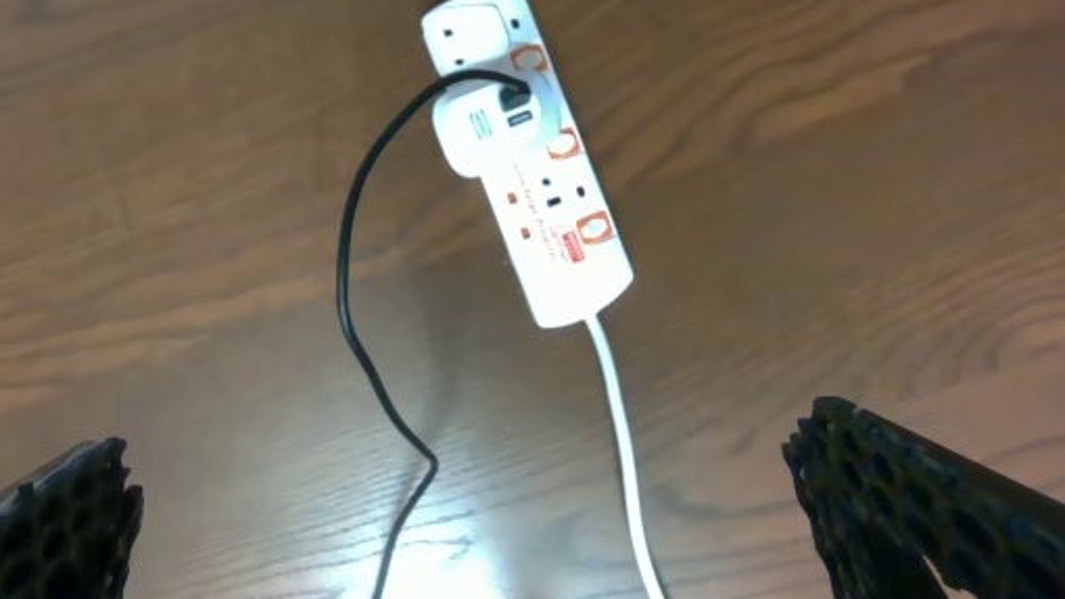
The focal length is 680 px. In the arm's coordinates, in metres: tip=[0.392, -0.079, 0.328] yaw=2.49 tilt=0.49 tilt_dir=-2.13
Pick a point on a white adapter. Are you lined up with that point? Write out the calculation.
White adapter: at (510, 140)
Spot straight below the gripper: (465, 315)
Offset right in the image ≈ 0.025 m
Offset up in the image ≈ 0.101 m
Image right, in the arm's axes = (cos(yaw), sin(yaw)) = (cos(2.49), sin(2.49)) = (-0.795, 0.606)
Image up, in the arm's axes = (-sin(yaw), cos(yaw)) = (-0.606, -0.795)
Move = offset right × image right + offset up × image up = 0.025 × (-0.795, 0.606) + 0.101 × (-0.606, -0.795) = (-0.081, -0.065) m
Goal = tip + move = (0.392, -0.079) + (-0.081, -0.065) = (0.311, -0.144) m
Distance to move = √((-0.081)² + (-0.065)²) = 0.104 m
Lined up (within 0.02 m)? 0.104 ≥ 0.02, so no
